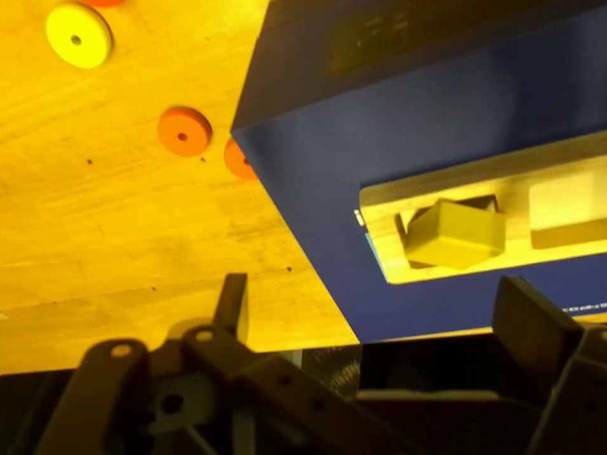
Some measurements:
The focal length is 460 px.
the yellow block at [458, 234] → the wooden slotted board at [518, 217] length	3.2 centimetres
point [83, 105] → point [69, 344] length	40.1 centimetres
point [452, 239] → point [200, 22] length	20.1 centimetres
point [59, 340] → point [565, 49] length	64.1 centimetres
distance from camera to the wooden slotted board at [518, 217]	19.0 centimetres
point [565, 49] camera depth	15.1 centimetres
